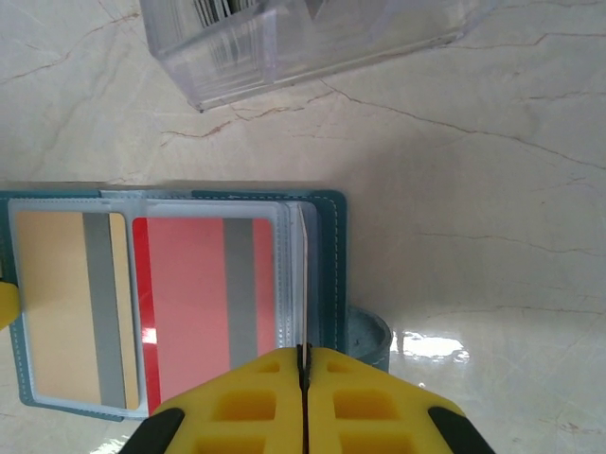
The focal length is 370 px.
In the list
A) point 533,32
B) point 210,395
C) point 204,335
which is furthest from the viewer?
point 204,335

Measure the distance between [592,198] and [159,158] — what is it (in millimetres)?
147

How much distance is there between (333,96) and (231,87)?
0.123ft

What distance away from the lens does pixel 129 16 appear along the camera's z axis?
0.459 feet

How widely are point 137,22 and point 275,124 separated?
2.65 inches

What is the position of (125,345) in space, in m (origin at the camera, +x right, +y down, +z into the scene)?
(-0.072, 0.049, 0.154)

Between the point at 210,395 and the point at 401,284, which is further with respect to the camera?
the point at 401,284

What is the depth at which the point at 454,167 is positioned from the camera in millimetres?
117

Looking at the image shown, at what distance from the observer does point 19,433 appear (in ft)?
0.639

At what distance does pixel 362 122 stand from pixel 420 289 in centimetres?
6.0

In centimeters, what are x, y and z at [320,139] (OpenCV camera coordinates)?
(0.8, -3.0, 12.8)

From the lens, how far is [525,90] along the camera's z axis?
0.357 ft

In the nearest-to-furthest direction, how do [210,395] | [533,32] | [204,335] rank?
[210,395] → [533,32] → [204,335]

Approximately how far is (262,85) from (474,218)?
8.4 cm

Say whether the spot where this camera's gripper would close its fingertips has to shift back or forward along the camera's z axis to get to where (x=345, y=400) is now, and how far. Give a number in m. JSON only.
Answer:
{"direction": "back", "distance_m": 0.023}

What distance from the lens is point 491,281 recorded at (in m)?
0.120

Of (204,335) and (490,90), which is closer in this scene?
(490,90)

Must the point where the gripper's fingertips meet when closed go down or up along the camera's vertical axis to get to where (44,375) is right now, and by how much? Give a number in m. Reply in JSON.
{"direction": "down", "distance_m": 0.033}

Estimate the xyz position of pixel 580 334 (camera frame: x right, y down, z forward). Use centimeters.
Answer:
(8.8, 3.3, 11.5)

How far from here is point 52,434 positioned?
0.618 ft

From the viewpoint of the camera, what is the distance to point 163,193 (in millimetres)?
148

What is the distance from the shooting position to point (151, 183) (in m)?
0.148

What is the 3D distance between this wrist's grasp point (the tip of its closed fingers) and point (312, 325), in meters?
0.038

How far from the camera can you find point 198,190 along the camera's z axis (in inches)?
5.63

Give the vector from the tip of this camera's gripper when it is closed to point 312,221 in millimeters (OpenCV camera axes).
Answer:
(3, -37, 34)

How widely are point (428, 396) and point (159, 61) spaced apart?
13.8cm
